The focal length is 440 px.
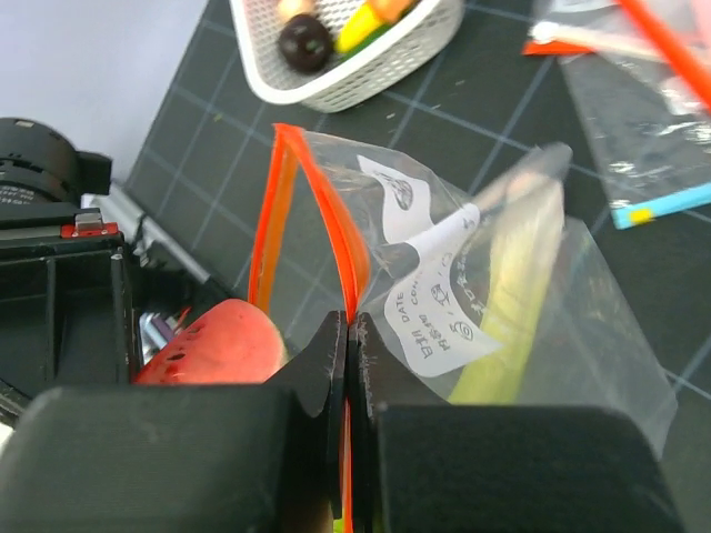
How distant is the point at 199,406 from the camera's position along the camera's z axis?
0.108ft

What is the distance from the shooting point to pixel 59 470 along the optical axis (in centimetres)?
3.0

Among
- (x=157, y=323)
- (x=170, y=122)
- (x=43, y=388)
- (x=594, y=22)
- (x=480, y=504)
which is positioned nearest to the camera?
(x=480, y=504)

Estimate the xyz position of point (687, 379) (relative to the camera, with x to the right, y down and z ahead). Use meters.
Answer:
(0.233, 0.080, 0.304)

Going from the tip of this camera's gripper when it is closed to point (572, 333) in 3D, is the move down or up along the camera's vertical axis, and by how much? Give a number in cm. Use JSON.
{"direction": "down", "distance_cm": 3.6}

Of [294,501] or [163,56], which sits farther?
[163,56]

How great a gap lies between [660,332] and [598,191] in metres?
0.12

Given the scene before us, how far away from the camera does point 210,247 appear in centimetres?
58.5

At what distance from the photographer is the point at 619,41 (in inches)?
13.67

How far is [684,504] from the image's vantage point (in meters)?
0.30

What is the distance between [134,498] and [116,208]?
0.78 m

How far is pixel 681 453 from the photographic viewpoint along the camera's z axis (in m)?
0.30

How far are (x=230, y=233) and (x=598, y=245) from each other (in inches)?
16.61

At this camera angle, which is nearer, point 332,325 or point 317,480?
point 317,480

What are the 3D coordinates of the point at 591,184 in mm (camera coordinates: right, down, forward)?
(191, -66, 352)

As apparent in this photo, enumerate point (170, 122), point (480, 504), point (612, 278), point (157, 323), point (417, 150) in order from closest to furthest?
point (480, 504)
point (612, 278)
point (417, 150)
point (157, 323)
point (170, 122)

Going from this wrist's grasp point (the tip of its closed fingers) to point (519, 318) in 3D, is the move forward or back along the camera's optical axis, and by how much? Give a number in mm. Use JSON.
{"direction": "forward", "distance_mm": 196}

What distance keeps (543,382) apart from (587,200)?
15.2cm

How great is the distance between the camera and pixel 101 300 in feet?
0.57

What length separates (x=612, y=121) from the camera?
0.35 meters

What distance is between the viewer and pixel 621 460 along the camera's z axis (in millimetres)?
31

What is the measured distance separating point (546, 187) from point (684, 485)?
23.8cm

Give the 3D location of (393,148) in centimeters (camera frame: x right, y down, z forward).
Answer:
(3.8, -12.3, 45.4)

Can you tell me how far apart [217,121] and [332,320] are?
56.5cm

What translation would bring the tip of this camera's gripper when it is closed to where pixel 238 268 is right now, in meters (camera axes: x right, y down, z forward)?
(-0.148, -0.015, 0.402)

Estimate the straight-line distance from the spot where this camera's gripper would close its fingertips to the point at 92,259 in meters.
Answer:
0.10

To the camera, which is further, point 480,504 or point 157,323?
point 157,323
